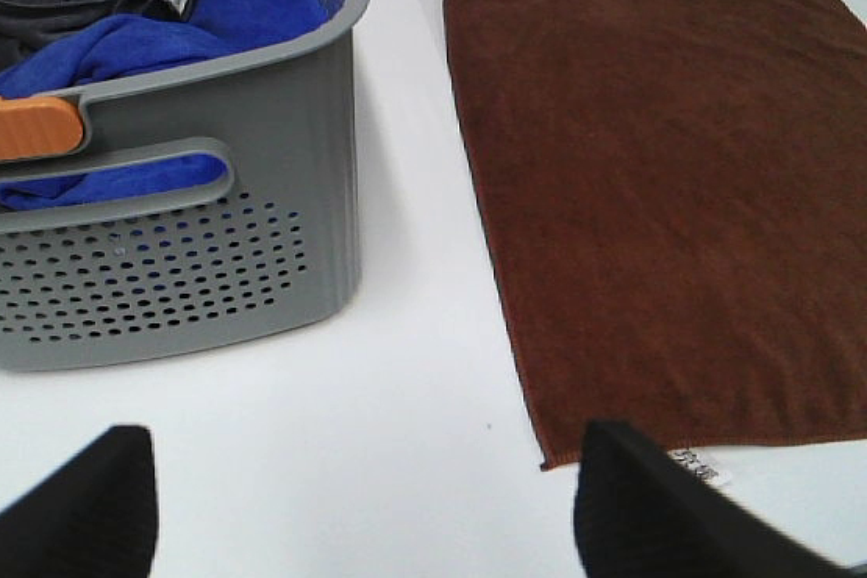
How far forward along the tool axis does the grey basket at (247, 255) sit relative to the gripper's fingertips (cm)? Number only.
25.5
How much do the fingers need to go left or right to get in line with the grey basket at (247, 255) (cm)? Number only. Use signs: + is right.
-5.3
